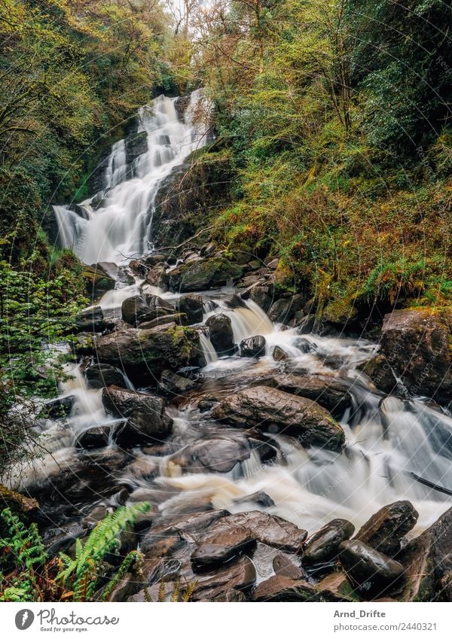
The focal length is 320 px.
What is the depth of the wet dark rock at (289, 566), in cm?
306.2
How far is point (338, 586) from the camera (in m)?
2.701
